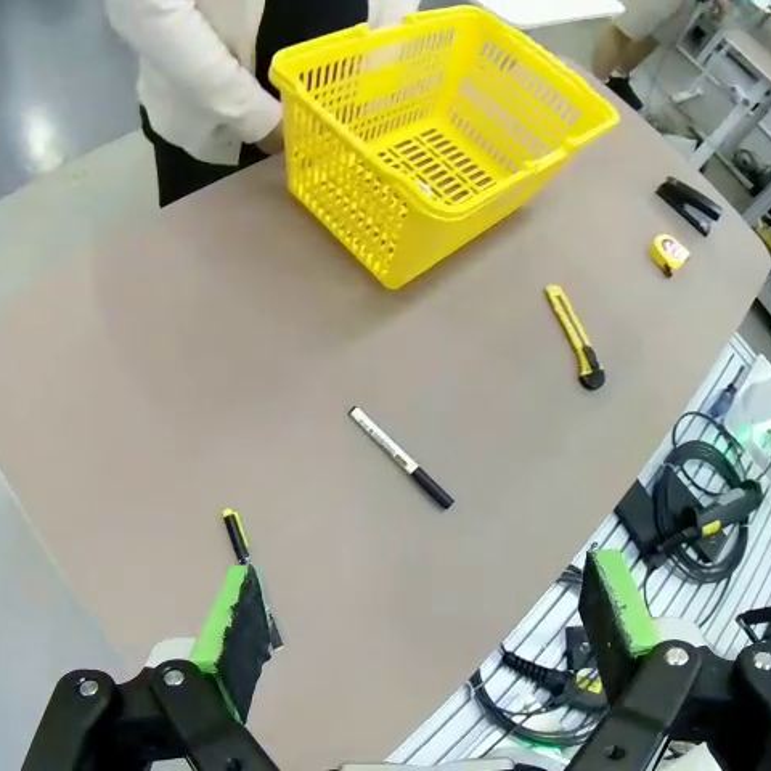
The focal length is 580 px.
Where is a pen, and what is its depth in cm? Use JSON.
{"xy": [233, 522], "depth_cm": 49.7}
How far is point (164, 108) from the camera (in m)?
0.71
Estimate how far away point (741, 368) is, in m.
1.00
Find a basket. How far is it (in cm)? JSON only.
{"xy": [432, 121], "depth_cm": 77.9}
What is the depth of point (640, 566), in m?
0.77
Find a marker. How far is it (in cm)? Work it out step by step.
Pixel: (371, 429)
Opposite edges: (351, 409), (449, 504)
Span in pixels = √((449 − 351)² + (504 − 409)²) = 136 px
Real span ≈ 13.5 cm
Depth = focal length × real span ÷ span in pixels = 580 × 13.5 ÷ 136 = 57.6 cm
